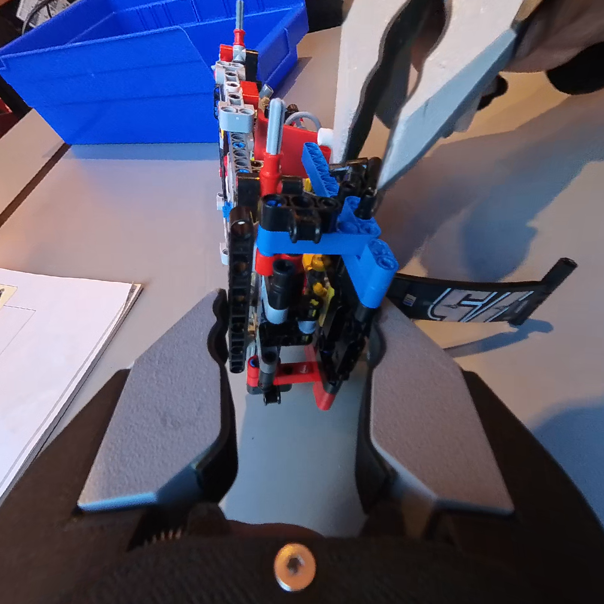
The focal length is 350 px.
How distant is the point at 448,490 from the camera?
0.062 m

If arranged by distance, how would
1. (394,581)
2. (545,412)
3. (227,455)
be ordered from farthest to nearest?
(545,412)
(227,455)
(394,581)

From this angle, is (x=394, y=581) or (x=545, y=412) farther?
(x=545, y=412)

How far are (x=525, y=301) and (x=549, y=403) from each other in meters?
0.048

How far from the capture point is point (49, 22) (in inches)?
17.37

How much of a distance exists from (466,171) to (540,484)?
256 millimetres

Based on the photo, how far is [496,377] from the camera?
16.9 centimetres

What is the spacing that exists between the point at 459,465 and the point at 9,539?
8.1 cm

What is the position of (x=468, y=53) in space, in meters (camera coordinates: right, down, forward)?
(0.059, -0.088, 0.131)

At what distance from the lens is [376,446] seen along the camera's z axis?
0.070 meters

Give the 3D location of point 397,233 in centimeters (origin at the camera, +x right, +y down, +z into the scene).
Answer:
(6.6, -4.7, 24.5)

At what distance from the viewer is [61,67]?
364 millimetres

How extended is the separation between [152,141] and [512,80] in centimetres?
37.4

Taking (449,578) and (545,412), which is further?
(545,412)

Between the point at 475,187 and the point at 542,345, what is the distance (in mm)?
132

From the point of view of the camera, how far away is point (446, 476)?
0.064m

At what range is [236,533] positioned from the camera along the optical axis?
0.149 metres

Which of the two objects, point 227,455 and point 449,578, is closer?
point 449,578

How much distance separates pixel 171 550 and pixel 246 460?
0.418 feet

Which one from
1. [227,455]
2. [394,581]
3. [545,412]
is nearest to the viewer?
[394,581]

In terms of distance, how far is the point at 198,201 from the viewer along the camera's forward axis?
0.324m

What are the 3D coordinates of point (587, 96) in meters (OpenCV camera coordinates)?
(0.230, -0.164, 0.293)

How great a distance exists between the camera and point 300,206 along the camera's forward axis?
10.2cm
